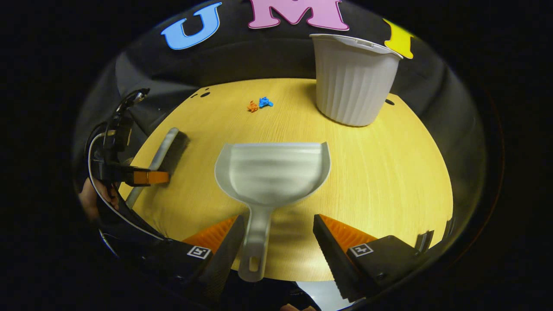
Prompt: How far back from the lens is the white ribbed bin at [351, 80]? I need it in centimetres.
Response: 19.5

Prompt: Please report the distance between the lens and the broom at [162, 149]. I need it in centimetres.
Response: 21.2

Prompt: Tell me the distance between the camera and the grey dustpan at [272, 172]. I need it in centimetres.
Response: 23.8

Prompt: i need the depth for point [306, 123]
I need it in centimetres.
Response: 31.8

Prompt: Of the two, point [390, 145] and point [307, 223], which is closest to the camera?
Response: point [307, 223]

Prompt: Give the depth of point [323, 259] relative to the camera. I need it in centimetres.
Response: 13.9

